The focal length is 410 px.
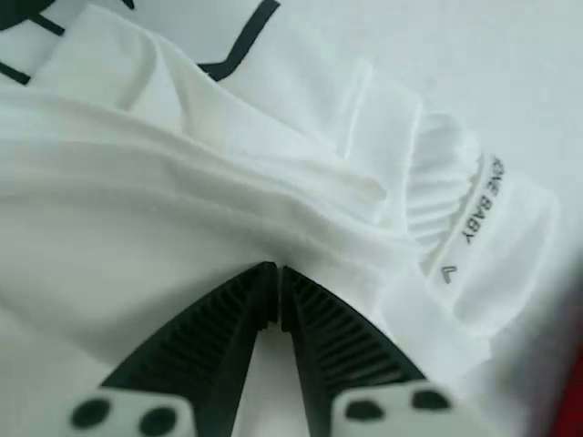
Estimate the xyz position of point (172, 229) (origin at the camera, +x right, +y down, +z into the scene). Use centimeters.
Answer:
(-4.0, 0.3, 13.0)

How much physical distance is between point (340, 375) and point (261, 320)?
0.135 feet

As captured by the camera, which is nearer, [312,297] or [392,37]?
[312,297]

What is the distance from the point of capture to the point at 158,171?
0.127 metres

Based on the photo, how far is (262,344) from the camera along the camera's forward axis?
132mm

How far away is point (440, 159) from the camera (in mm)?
142

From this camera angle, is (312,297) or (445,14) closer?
(312,297)

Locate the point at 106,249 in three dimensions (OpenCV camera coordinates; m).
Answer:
(-0.060, 0.010, 0.127)

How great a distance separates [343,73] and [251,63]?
3.1 cm

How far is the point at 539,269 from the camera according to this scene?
0.149m

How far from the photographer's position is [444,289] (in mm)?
143

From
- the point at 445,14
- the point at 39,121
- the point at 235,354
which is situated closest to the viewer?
the point at 235,354

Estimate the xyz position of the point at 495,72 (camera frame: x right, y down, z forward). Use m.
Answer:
(0.070, -0.052, 0.147)

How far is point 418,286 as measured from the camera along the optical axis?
14.2 centimetres

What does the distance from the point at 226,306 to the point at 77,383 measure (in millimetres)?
58

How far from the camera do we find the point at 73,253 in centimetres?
12.5

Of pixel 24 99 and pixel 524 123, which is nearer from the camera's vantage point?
pixel 24 99

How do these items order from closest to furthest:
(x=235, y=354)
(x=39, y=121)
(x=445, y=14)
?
(x=235, y=354)
(x=39, y=121)
(x=445, y=14)

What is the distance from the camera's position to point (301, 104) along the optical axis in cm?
13.6

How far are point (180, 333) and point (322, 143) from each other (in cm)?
7.5

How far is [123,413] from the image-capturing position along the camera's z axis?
73mm

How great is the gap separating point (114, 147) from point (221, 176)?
3.3 centimetres

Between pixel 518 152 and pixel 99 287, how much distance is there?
0.489 ft
